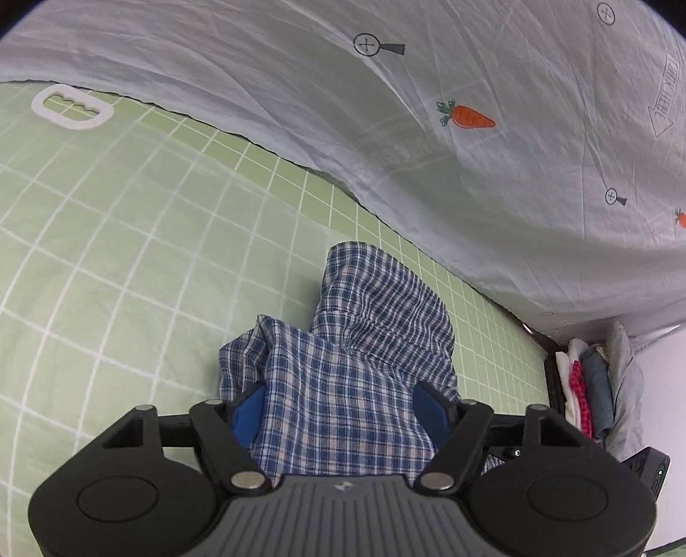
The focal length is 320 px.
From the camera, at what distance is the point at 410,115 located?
0.31 meters

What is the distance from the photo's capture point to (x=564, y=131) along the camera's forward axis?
0.29 meters

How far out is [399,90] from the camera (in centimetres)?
28.9

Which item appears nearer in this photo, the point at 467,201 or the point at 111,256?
the point at 111,256

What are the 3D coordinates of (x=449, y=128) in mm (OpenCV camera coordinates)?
(134, -212, 324)

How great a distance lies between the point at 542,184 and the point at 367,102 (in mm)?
270

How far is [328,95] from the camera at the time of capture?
295 millimetres

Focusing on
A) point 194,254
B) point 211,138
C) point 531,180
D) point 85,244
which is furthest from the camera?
point 531,180

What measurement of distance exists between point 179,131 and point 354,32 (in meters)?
0.20

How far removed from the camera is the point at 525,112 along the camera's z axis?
28.6 centimetres

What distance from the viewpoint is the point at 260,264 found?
24.9 centimetres

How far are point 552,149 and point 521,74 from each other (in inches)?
4.63

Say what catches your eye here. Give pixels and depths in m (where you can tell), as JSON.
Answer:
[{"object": "blue-and-white plaid cotton garment", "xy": [356, 343]}, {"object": "white plastic clip", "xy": [73, 106]}, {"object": "white grid", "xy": [129, 256], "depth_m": 0.176}]

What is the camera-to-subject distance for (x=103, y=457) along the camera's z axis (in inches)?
2.17

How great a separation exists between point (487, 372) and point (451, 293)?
13.4 cm

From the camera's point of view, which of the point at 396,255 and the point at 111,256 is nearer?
the point at 111,256

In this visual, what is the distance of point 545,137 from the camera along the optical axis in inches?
12.12

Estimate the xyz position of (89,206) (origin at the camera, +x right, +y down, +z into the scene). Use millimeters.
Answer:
(-170, -69, 165)
